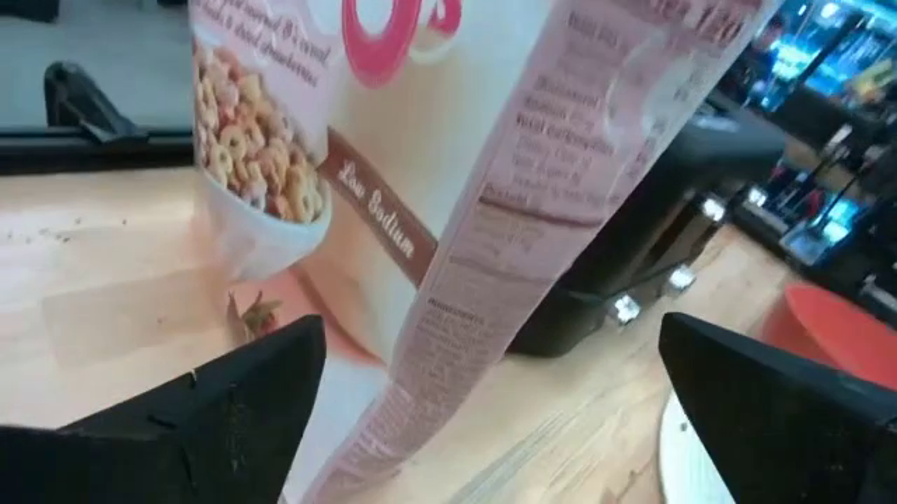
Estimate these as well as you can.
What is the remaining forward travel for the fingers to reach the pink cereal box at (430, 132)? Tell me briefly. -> Approx. 2.2 cm.
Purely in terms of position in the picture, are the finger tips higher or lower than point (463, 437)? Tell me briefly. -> The finger tips are higher in the picture.
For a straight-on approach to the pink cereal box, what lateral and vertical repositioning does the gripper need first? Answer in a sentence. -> Go 1.6 cm left and 4.6 cm up.
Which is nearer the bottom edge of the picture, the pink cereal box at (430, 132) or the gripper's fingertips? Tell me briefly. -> The gripper's fingertips are nearer the bottom of the picture than the pink cereal box at (430, 132).
